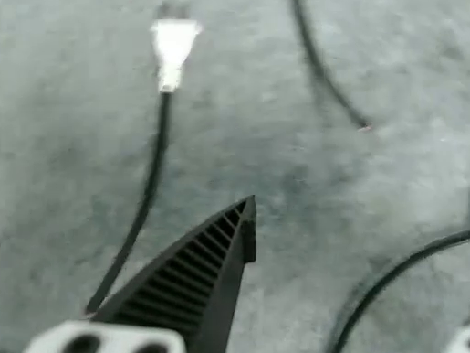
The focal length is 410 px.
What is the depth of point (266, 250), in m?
0.213
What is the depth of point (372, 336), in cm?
19.9
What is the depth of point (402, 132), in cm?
21.2
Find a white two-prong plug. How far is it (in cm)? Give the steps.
Position in the image: (172, 46)
Edge pixels: (176, 19), (176, 88)
Size in pixels = 88 - 19 = 69 px
Actual size ≈ 4.3 cm
Depth = focal length · actual size / size in pixels = 410 · 4.3 / 69 = 25.6 cm
